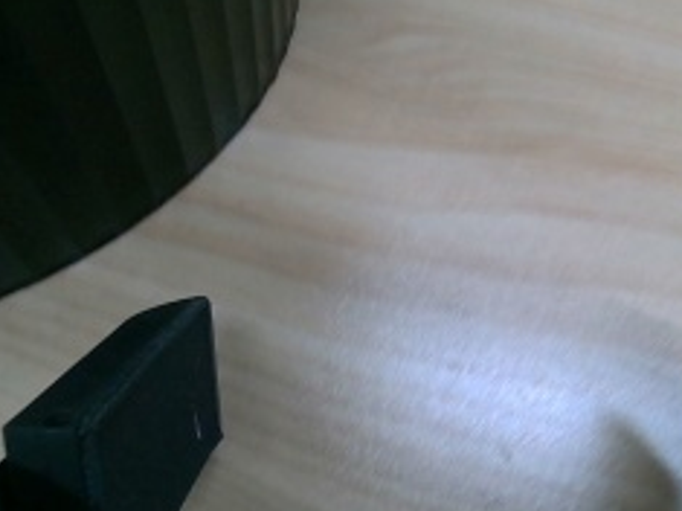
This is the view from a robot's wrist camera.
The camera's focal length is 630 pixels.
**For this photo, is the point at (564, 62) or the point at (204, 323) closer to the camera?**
the point at (204, 323)

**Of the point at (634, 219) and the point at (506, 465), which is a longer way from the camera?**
the point at (634, 219)

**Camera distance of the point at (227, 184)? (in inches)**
5.3 inches

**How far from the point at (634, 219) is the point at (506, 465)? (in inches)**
2.4 inches

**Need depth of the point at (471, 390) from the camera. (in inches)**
4.3 inches

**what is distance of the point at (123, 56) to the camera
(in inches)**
4.0 inches

